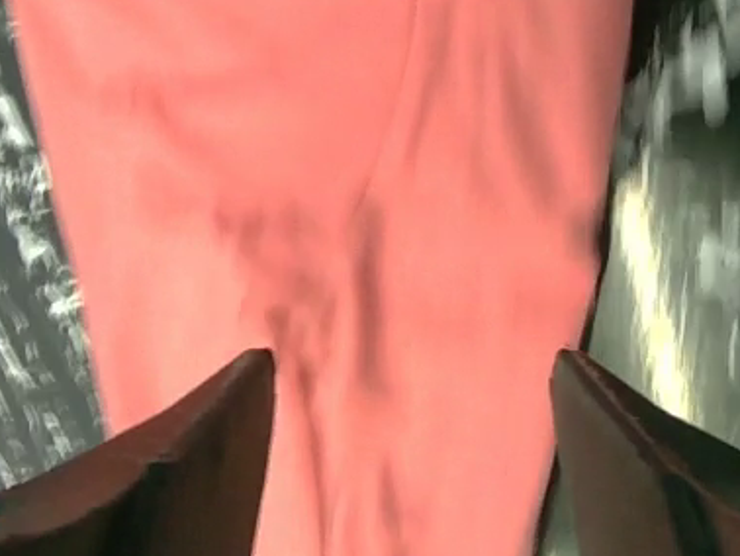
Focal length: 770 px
<question>Identify whichever of the surface at (x=455, y=92) and the surface at (x=171, y=284) lies farther from the camera.</question>
<answer>The surface at (x=171, y=284) is the farther one.</answer>
<question>From where this photo was taken, how far away is the surface at (x=206, y=230)?</question>
<answer>28.3 cm, roughly.</answer>
<question>How far is the surface at (x=455, y=92) away from the surface at (x=594, y=404)?</question>
<answer>roughly 10.8 cm</answer>
<question>camera to the surface at (x=594, y=404) longer than camera to the surface at (x=102, y=138)?</question>
<answer>no</answer>
<question>checking depth order, the surface at (x=733, y=36) or the surface at (x=690, y=282) nearer the camera?</question>
<answer>It looks like the surface at (x=733, y=36) is nearer.</answer>
